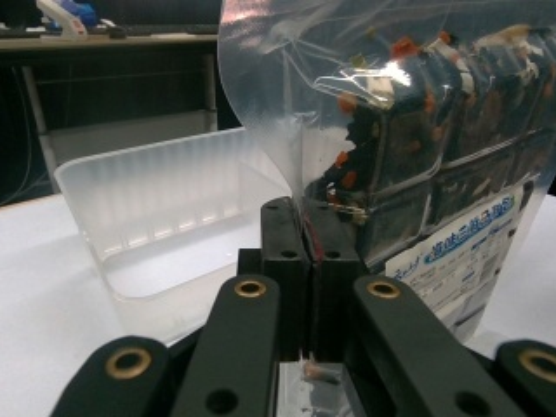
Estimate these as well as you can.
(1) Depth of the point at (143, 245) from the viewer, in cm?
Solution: Around 35.2 centimetres.
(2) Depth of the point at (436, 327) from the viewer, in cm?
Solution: Around 6.2 centimetres.
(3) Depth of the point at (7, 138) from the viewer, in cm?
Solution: Around 154.7 centimetres.
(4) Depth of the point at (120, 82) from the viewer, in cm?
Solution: Around 155.2 centimetres.
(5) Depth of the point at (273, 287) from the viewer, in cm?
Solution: Around 7.2 centimetres.
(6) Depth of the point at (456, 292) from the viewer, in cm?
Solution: Around 17.9 centimetres.
